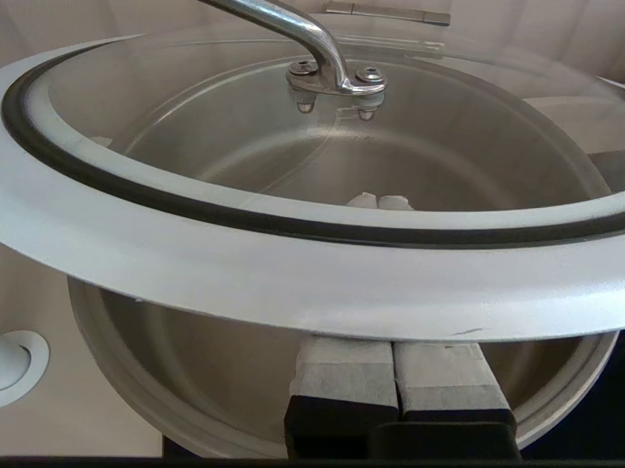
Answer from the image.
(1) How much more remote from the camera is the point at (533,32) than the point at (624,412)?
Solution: Approx. 12.3 cm
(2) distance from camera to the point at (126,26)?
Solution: Approx. 35.7 cm
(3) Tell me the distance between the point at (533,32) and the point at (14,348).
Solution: Approx. 53.0 cm
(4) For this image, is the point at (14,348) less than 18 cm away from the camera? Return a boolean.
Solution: False
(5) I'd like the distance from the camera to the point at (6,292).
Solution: Approx. 36.8 cm
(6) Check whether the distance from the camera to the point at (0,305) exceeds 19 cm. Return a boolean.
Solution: True
